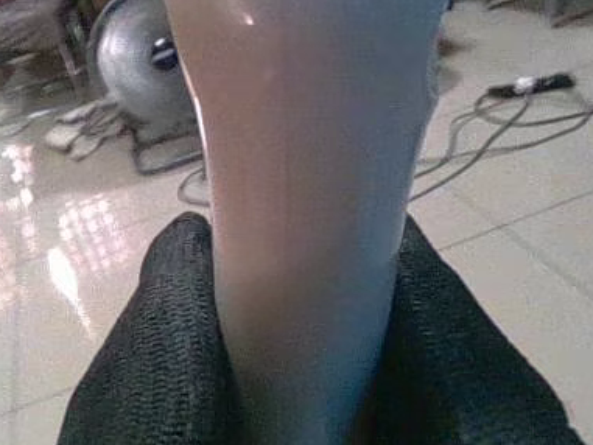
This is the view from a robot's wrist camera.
**How far is the point at [167, 364] to the point at [196, 87] (meters)?**
0.026m

**Tell me if the point at [167, 364] is beyond 0.11m from the camera.
A. No
B. Yes**
A

**What's the z-distance of the point at [349, 274] from the camera?
A. 0.061m
B. 0.034m**
A

**How far off is the point at [349, 274] from the point at [326, 358] (meters)?**
0.010m

**If I'm looking through this camera, how far away is the point at [182, 14]?
A. 0.060m
B. 0.030m**
A

**Could you estimate how far the point at [254, 383] is from the camera?
A. 0.136m
B. 0.068m
C. 0.271m
D. 0.539m**
B

**Between the point at [254, 383] and the point at [182, 14], how far is it?
A. 0.061m
B. 0.039m**
B

